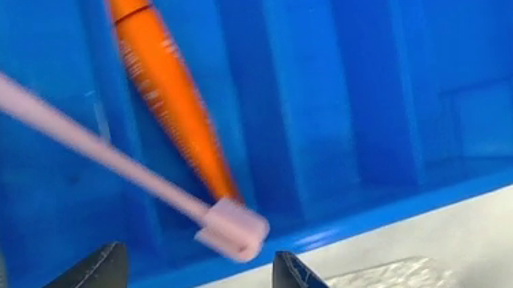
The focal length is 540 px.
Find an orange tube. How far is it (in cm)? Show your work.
Position in the image: (156, 66)
Endpoints: (144, 101), (191, 79)
Size in pixels = √((191 - 144)² + (101 - 79)²) = 52 px
Actual size ≈ 2.8 cm
Depth = focal length × actual size / size in pixels = 540 × 2.8 / 52 = 29.1 cm
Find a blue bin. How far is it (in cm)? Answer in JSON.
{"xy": [347, 7], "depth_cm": 34.0}
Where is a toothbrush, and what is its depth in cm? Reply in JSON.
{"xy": [235, 229], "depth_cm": 23.6}
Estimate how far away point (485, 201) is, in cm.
42.3
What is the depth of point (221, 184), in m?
0.29
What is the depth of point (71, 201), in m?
0.30
